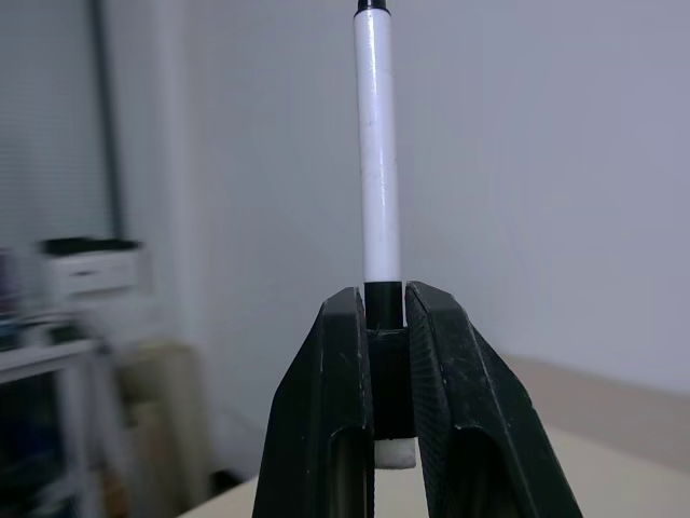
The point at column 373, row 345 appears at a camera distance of 8.6 cm.
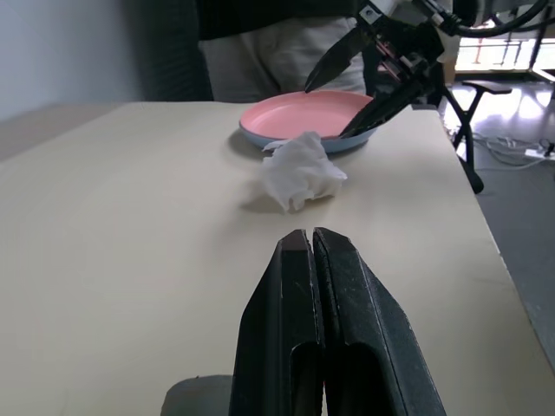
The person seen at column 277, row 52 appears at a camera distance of 78.5 cm.
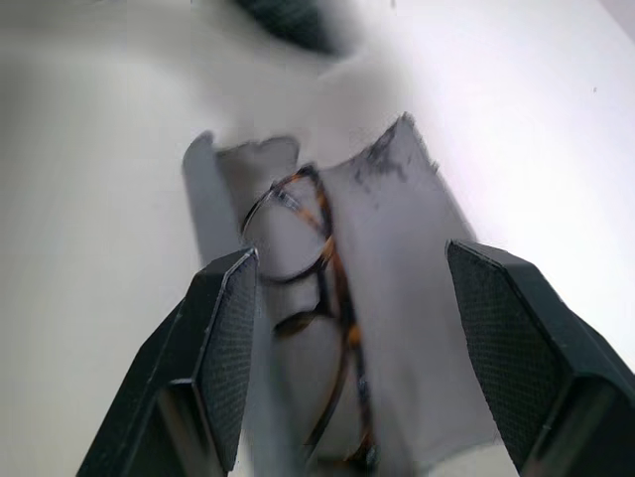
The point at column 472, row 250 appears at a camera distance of 8.9 cm.
